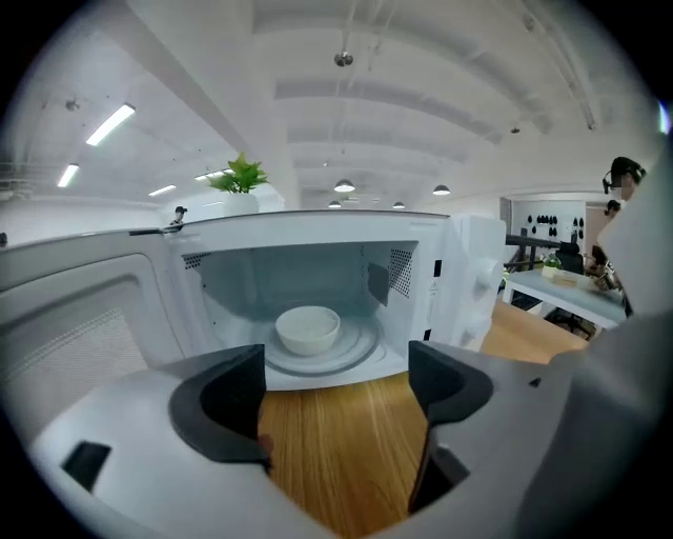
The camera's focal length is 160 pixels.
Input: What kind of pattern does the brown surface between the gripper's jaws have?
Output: It has a wood-grain pattern.
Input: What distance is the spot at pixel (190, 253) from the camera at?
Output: 0.139 m.
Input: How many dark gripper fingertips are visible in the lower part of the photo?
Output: Two fingertips
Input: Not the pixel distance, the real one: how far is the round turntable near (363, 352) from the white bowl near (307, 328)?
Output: 0.096 m.
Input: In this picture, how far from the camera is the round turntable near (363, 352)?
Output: 0.234 m.
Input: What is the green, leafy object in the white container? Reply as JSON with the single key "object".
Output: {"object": "potted plant"}
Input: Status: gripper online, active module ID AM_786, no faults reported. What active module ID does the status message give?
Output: The active module ID is AM_786.
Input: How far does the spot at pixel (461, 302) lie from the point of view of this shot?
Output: 0.173 m.
